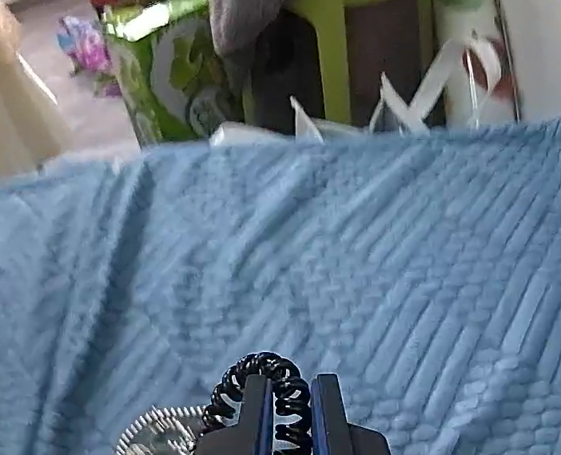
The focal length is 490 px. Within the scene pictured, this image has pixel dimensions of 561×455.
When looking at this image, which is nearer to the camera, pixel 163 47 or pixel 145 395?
pixel 145 395

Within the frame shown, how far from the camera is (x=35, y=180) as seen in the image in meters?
0.382

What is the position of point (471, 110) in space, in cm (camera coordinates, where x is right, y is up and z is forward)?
(25.9, 16.3, 62.4)

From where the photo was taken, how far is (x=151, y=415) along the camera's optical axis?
0.770 feet

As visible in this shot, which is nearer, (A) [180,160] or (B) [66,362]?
(B) [66,362]

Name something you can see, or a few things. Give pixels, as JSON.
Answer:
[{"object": "silver twisted chain", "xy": [154, 437]}, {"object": "black coiled band", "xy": [292, 409]}]

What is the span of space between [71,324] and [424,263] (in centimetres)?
21.6

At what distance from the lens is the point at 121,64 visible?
0.773 metres

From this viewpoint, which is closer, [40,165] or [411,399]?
[411,399]

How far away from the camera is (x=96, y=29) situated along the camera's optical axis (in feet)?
4.240

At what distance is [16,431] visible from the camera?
0.232 meters

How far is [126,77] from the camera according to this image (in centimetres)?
78.8

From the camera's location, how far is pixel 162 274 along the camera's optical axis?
29.5cm

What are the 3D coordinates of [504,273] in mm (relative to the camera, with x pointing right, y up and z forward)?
(136, -26, 275)

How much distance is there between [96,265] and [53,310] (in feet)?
0.133

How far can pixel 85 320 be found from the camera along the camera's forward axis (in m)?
0.272

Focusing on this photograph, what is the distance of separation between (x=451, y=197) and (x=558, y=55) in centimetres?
33.6
